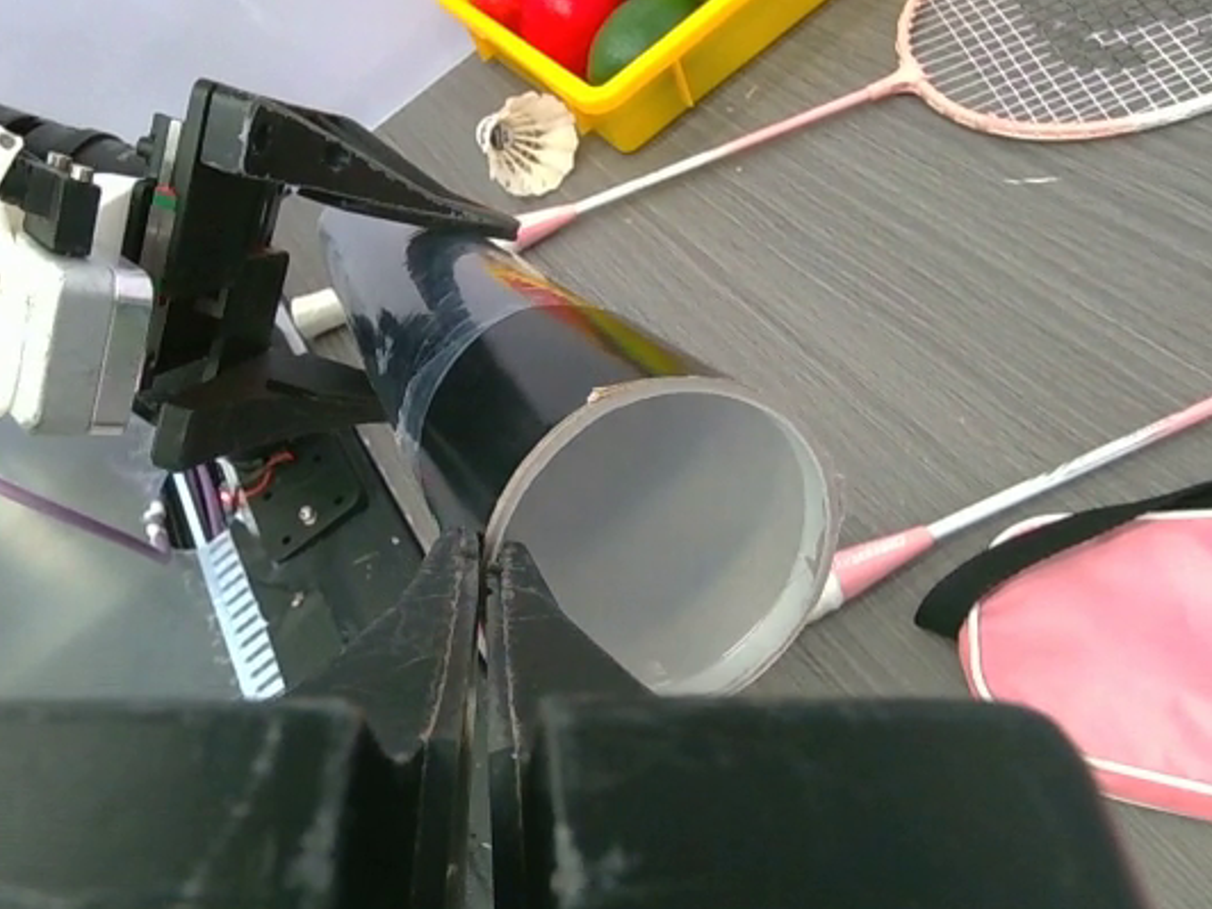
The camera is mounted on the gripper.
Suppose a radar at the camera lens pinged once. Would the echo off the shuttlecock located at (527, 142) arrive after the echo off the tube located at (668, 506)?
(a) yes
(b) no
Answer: a
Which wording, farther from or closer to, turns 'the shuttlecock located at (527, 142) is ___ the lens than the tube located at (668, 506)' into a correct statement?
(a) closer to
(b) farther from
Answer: b
